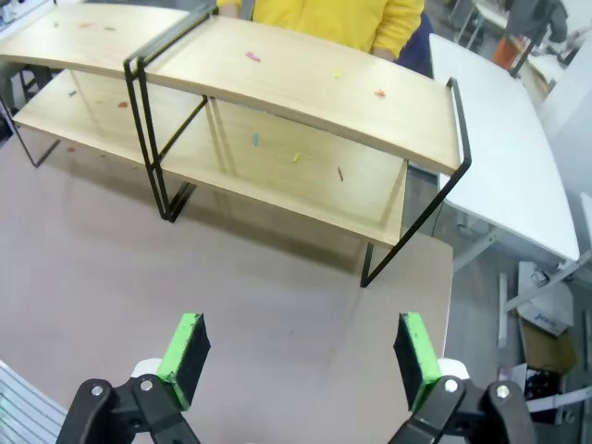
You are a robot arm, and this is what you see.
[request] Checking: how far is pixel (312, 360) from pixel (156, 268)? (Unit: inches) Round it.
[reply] 13 inches
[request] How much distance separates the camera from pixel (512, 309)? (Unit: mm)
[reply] I'd estimate 1648 millimetres.
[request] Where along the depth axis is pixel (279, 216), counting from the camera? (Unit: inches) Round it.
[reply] Looks like 27 inches.
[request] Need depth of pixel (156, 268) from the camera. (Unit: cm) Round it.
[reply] That's 58 centimetres.
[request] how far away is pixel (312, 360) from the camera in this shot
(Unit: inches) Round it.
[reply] The camera is 21 inches from pixel (312, 360).
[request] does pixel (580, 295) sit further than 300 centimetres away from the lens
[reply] Nope.
